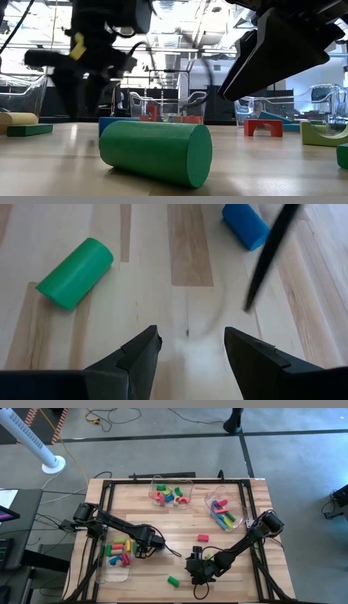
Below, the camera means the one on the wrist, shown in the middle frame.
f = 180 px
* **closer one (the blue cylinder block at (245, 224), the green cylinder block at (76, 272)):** the green cylinder block
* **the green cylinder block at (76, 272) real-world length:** 6.2 centimeters
